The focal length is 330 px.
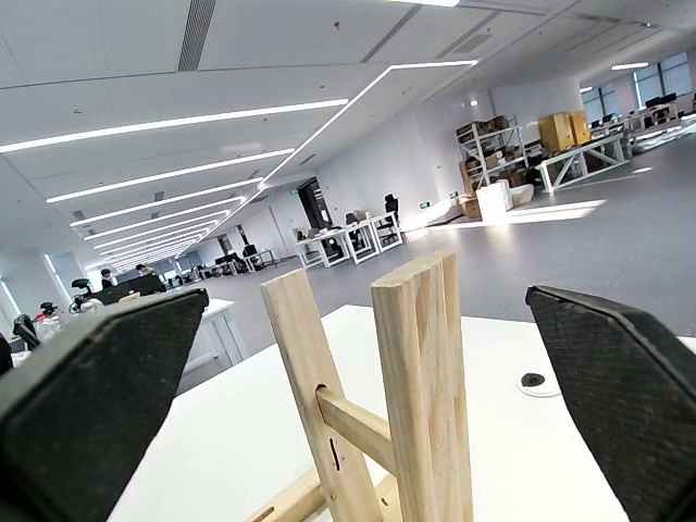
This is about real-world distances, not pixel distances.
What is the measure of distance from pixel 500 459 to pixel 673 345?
315 mm

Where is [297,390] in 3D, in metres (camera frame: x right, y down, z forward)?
(-0.045, 0.079, 0.229)

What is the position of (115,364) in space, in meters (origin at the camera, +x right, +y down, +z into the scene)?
(-0.048, 0.017, 0.065)

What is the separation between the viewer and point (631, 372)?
6.2 cm

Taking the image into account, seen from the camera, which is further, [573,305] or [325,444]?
[325,444]

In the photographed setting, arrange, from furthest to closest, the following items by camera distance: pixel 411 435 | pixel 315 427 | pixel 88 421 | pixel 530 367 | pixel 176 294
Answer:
pixel 530 367
pixel 315 427
pixel 411 435
pixel 176 294
pixel 88 421

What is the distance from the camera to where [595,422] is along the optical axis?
0.234 ft

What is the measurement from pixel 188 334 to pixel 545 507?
1.003ft

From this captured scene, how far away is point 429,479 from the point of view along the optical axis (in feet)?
0.435

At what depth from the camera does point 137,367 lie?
0.071 m

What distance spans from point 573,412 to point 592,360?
1.6 cm

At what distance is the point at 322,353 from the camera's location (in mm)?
240

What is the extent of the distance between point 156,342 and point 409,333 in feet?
0.249

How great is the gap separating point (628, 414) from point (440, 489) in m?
0.100

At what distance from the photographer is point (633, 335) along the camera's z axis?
6.2 cm

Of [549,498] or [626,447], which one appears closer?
[626,447]

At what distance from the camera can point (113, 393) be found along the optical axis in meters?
0.065

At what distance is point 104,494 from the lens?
0.063 metres

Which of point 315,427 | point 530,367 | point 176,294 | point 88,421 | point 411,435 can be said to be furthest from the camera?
point 530,367

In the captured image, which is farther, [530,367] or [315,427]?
[530,367]

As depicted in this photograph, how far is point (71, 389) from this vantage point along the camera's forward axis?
56 millimetres

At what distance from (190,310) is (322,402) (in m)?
0.163

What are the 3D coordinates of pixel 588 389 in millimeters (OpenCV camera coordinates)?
(50, 25, 73)
